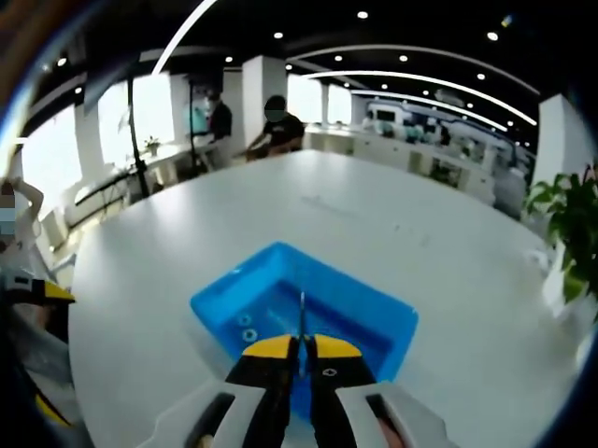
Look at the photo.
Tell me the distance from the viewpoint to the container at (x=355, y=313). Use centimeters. 18.4 centimeters
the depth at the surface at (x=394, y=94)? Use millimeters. 3796 millimeters
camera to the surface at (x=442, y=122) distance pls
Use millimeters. 3071 millimeters
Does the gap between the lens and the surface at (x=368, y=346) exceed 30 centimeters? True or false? False
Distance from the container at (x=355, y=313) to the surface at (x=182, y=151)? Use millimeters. 2165 millimeters
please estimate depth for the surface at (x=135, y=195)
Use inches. 61.9 inches
